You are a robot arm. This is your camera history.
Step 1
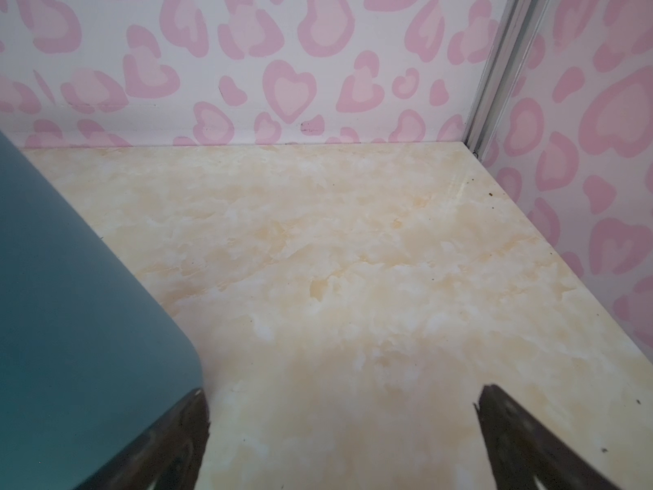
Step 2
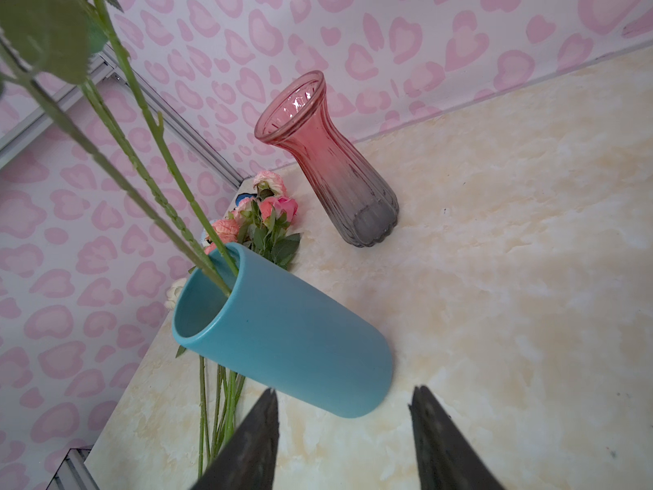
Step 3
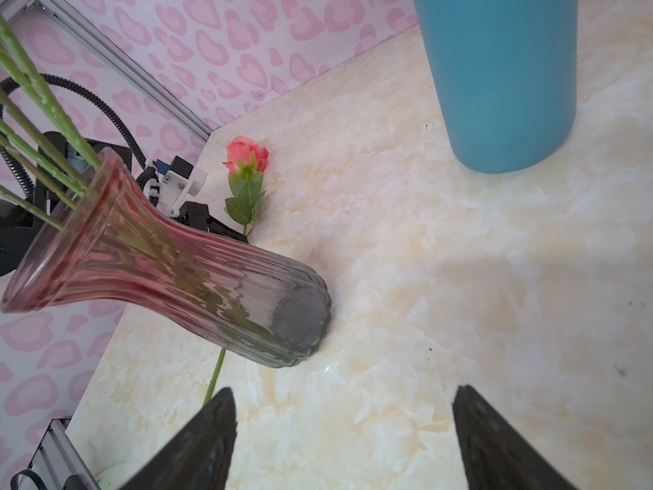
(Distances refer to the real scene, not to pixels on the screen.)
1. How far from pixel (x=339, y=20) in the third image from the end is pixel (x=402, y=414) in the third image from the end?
401 mm
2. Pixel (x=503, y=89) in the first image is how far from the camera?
378 mm
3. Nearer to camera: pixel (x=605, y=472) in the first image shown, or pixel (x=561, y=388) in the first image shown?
pixel (x=605, y=472) in the first image shown
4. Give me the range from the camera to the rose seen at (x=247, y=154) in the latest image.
499 mm
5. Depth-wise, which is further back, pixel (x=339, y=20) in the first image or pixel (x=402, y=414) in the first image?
pixel (x=339, y=20) in the first image
